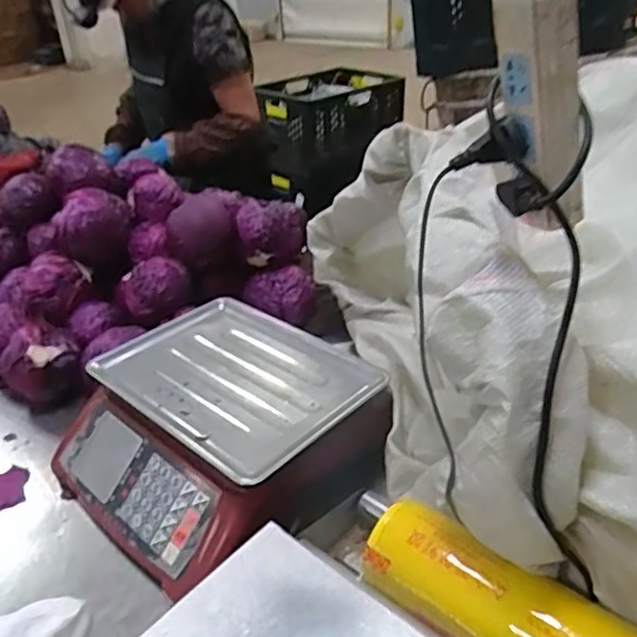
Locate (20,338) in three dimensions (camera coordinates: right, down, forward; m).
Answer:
(-0.434, 0.029, 0.912)

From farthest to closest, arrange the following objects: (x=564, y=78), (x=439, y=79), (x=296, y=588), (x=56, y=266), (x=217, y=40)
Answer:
1. (x=439, y=79)
2. (x=217, y=40)
3. (x=56, y=266)
4. (x=296, y=588)
5. (x=564, y=78)

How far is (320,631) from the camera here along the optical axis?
493mm

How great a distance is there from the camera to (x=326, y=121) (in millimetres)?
2588

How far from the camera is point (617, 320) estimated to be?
535 mm

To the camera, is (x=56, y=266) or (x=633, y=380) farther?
(x=56, y=266)

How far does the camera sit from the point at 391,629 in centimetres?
48.8

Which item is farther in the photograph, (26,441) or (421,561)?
(26,441)

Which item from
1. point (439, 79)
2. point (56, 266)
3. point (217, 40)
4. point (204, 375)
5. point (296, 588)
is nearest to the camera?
point (296, 588)

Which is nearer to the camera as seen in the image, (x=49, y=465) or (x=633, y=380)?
(x=633, y=380)

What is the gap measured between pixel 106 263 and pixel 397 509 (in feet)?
2.35

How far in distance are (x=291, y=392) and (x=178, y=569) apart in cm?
23.8

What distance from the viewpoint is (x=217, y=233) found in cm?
107.4

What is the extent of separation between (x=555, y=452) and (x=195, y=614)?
12.30 inches

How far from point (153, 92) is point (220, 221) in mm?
796

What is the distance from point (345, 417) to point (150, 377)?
25.7cm

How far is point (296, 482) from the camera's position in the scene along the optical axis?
69.9 centimetres

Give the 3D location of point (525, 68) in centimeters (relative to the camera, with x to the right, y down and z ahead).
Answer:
(14.6, -17.7, 44.3)

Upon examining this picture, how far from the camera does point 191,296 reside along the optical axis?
102.7 centimetres

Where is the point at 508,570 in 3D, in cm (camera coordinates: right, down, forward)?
(15.8, 20.9, 52.0)

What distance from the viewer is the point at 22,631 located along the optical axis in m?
0.61

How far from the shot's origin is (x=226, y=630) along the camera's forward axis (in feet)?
1.64

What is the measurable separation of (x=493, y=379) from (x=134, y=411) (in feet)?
1.53
